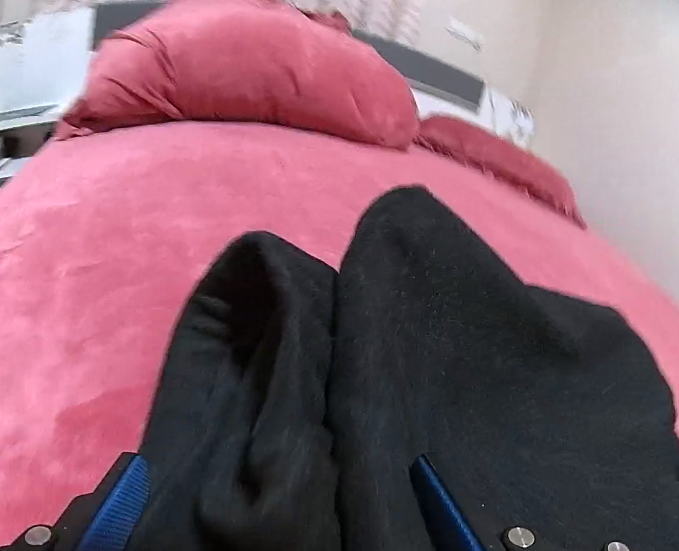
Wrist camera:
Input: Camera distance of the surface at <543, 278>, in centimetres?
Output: 44
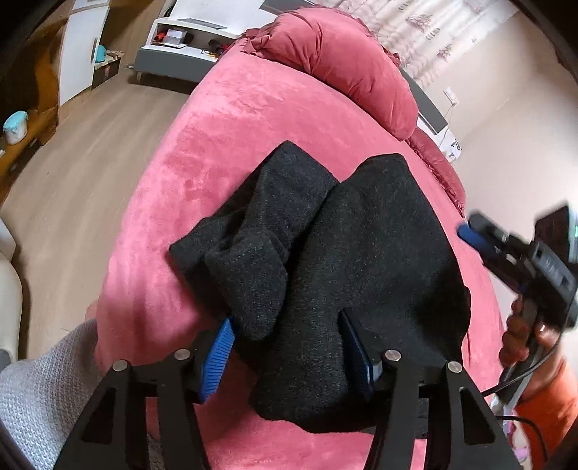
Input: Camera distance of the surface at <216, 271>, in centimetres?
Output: 11
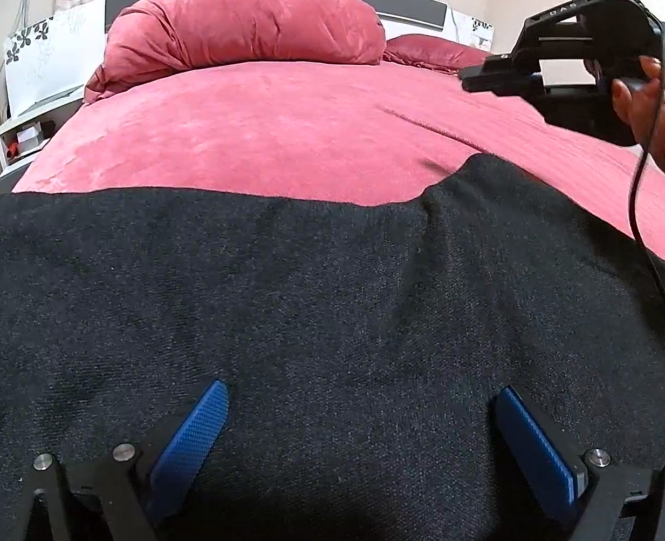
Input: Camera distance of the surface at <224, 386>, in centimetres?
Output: 10
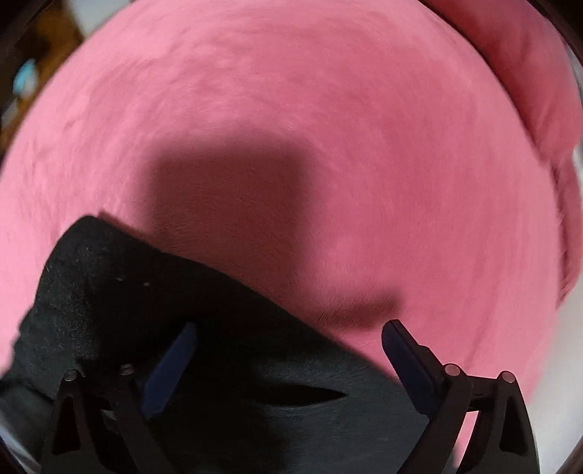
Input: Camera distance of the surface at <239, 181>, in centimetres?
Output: 12
